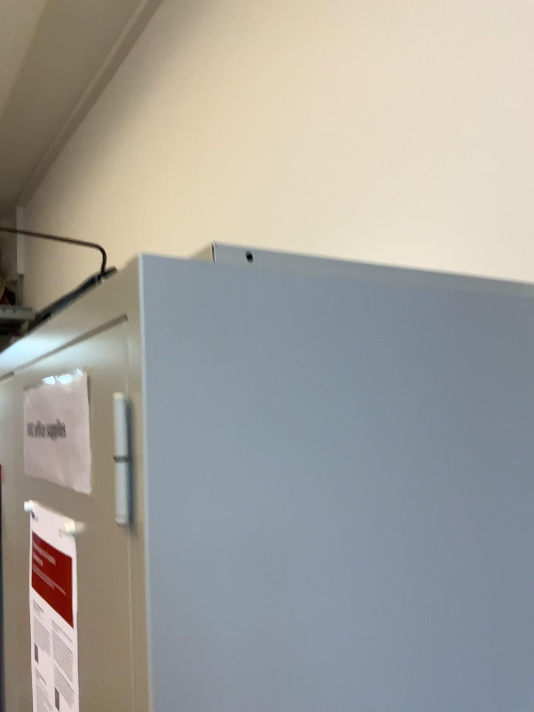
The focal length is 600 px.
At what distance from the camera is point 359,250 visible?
101 centimetres

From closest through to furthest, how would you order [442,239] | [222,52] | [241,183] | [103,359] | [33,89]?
1. [103,359]
2. [442,239]
3. [241,183]
4. [222,52]
5. [33,89]

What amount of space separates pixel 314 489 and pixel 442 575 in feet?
0.54

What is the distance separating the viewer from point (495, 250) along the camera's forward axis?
31.2 inches

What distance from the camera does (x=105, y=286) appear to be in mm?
492

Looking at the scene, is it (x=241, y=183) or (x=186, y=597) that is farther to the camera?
(x=241, y=183)

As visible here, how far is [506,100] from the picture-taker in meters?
0.77

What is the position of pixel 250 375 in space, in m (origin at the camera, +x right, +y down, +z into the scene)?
(-0.01, 0.02, 0.46)

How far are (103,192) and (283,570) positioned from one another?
202 centimetres

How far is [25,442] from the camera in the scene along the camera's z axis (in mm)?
700

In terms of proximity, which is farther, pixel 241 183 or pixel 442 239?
pixel 241 183

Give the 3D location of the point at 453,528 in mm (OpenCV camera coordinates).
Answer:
(173, 166, 552)

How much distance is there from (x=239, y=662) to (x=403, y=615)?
16 cm

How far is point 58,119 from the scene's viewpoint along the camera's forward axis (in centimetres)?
255

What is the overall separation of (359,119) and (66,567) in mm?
817

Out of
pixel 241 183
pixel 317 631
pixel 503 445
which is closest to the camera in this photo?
pixel 317 631

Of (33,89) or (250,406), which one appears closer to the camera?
(250,406)

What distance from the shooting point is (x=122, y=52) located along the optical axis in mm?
2045

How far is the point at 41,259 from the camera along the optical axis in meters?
2.99

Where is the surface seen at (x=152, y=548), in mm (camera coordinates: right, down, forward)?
(-78, 138, 412)

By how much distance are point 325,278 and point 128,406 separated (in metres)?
0.20

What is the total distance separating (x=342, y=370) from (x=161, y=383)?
16 centimetres

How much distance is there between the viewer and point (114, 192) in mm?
2115
